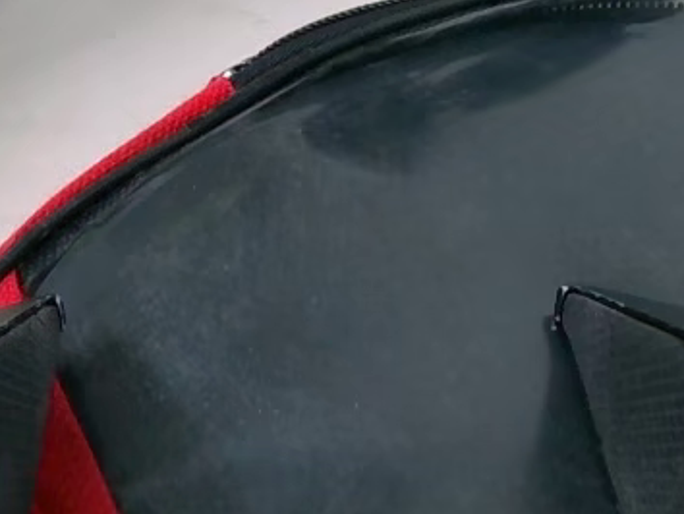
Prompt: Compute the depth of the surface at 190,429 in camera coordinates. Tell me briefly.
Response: The depth of the surface at 190,429 is 0.097 m.

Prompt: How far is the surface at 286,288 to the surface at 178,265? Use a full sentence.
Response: The direct distance between the surface at 286,288 and the surface at 178,265 works out to 0.016 m.

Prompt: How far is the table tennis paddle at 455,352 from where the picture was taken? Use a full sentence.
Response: The z-distance from the camera to the table tennis paddle at 455,352 is 0.106 m.

